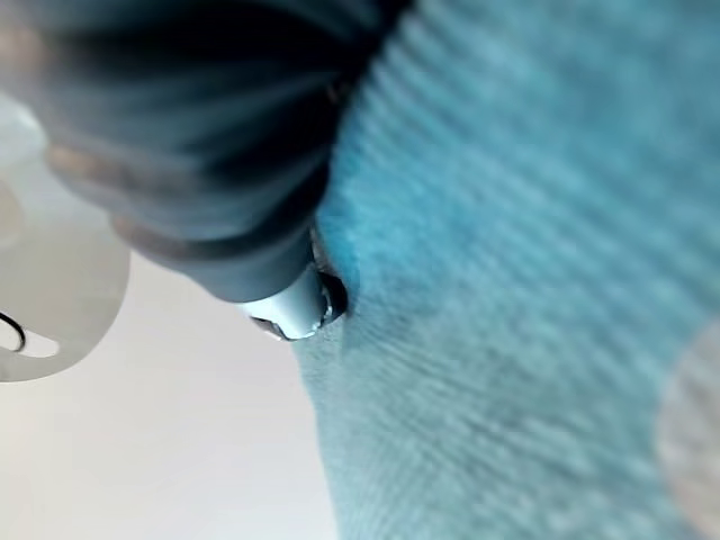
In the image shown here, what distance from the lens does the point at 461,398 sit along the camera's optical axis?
2.64 inches

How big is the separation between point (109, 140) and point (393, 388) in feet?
0.252

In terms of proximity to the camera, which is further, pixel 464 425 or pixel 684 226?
pixel 464 425

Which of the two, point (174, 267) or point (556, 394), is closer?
point (556, 394)

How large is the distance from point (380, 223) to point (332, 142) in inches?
0.76

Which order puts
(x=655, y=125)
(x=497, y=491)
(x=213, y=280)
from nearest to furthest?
1. (x=655, y=125)
2. (x=497, y=491)
3. (x=213, y=280)

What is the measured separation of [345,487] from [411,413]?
0.072m

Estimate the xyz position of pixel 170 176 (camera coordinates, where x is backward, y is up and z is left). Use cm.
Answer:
(-6.0, 1.9, 2.9)

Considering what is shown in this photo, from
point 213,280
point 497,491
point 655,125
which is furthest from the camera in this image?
point 213,280

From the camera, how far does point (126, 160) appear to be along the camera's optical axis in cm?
6.0

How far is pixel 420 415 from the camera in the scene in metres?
0.082

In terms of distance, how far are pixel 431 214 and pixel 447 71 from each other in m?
0.021

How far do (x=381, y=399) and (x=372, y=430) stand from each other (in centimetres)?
1.7

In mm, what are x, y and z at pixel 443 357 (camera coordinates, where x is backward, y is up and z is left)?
(-70, -14, -20)

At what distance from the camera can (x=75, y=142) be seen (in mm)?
62

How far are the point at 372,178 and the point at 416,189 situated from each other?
12 mm

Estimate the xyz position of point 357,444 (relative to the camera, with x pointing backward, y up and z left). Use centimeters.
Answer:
(-11.9, -5.3, -0.5)

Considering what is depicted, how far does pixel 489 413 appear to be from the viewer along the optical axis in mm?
62

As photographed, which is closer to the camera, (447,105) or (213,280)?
(447,105)

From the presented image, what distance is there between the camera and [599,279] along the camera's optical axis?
1.58 inches

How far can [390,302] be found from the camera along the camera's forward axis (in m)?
0.081

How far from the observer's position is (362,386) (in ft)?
0.343

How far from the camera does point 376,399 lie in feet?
0.325
